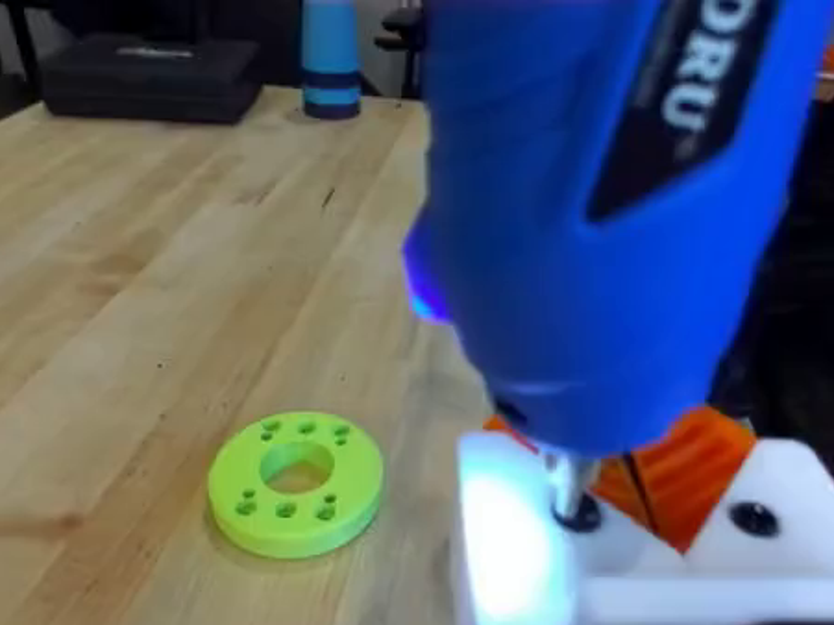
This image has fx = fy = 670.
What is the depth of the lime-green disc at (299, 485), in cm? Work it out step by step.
Actual size: about 8.5 cm
Opposite edges: (209, 485), (381, 485)
Apparent size = 381 - 209 = 172 px
Depth = focal length * actual size / apparent size = 670 * 8.5 / 172 = 33.1 cm
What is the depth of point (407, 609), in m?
0.306
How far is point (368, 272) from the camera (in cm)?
54.9
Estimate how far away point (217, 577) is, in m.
0.313
